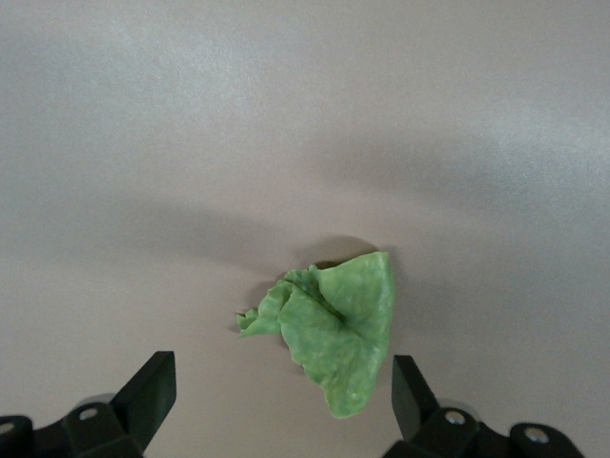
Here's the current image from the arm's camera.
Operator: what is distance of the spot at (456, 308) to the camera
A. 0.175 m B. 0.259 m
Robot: B. 0.259 m
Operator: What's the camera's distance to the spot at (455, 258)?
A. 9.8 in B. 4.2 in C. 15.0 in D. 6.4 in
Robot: A. 9.8 in
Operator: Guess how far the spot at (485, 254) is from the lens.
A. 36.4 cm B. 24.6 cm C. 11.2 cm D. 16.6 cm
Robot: B. 24.6 cm
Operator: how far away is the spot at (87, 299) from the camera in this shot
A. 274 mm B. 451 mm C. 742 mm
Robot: A. 274 mm
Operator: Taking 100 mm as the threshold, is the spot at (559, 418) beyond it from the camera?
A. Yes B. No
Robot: A. Yes
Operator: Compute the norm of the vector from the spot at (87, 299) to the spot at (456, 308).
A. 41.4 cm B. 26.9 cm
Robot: B. 26.9 cm
